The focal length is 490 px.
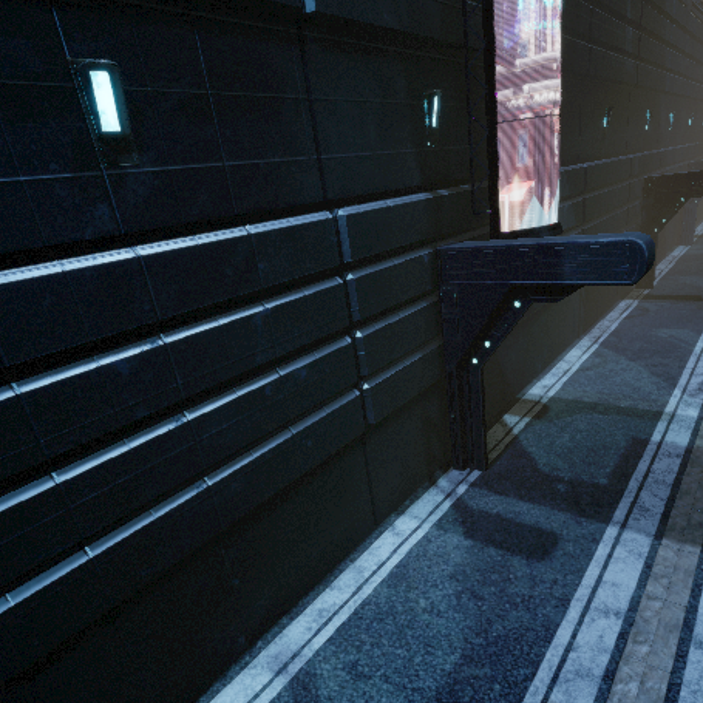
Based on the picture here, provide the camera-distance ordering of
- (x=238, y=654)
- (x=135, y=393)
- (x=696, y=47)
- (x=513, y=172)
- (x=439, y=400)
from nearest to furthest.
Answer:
1. (x=135, y=393)
2. (x=238, y=654)
3. (x=439, y=400)
4. (x=513, y=172)
5. (x=696, y=47)

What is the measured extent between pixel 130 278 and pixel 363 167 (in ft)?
14.6

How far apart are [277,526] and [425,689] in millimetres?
3047

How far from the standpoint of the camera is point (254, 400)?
658 cm

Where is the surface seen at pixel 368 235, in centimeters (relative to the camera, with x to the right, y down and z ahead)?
(28, -181, 814)

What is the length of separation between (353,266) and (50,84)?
4.51m

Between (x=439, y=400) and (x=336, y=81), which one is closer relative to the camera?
(x=336, y=81)

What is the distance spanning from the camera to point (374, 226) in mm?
8239

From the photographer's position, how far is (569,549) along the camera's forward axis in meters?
8.15

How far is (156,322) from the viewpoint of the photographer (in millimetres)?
5512

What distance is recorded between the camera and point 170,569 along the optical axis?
19.7ft

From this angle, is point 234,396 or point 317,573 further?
point 317,573

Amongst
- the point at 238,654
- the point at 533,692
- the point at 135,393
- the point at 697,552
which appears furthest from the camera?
the point at 697,552

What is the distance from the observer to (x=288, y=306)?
693cm

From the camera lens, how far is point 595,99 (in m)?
16.8

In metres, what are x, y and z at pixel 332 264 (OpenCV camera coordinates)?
(-0.27, -1.25, 7.56)

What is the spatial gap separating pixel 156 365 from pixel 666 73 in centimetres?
2732

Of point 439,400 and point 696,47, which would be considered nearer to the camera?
point 439,400

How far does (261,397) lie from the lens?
21.9 ft

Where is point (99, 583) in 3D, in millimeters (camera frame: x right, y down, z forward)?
(-2701, 2498, 5137)

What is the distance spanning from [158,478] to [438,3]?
8.92m

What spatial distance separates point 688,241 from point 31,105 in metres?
37.2

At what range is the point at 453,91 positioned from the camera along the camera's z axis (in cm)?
1010
